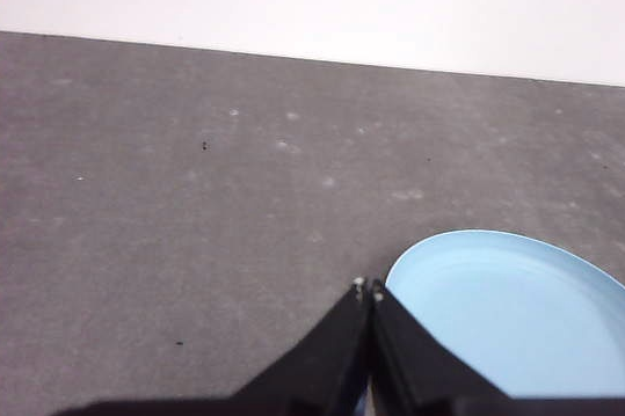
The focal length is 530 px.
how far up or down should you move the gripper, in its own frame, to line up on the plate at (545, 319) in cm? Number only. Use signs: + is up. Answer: -15.1
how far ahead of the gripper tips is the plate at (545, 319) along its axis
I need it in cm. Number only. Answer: 22.1
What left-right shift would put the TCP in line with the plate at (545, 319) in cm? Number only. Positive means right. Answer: 12.7
